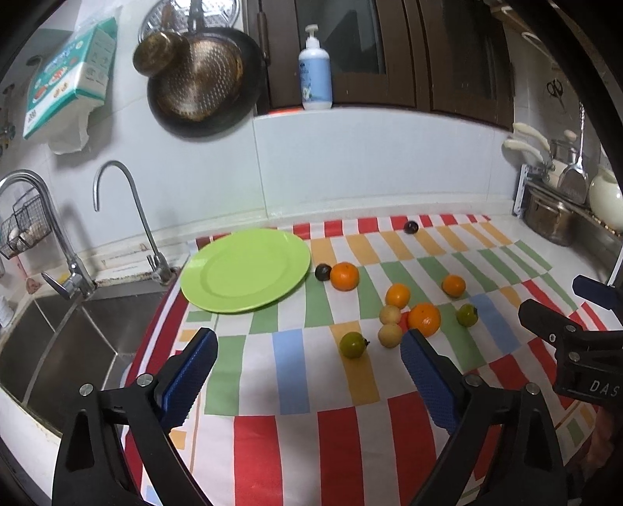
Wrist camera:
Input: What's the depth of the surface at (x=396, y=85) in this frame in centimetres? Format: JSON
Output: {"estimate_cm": 40.5}
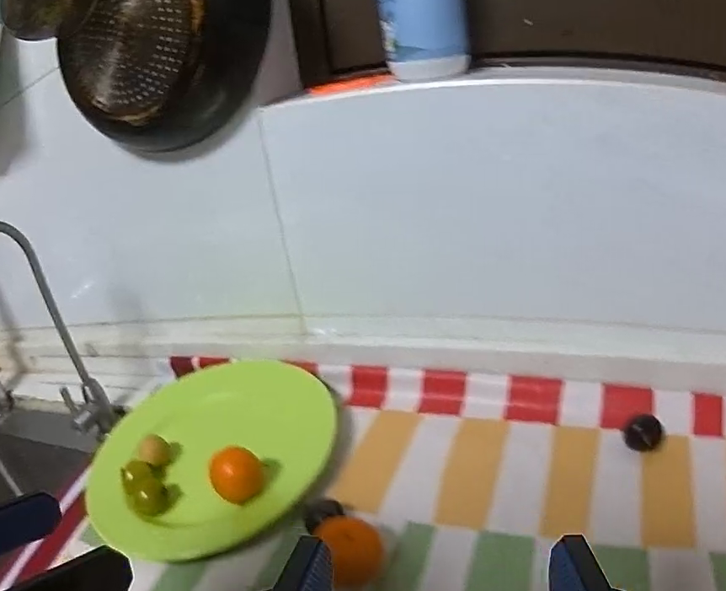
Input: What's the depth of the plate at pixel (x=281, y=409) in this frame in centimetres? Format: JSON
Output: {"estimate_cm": 41.9}
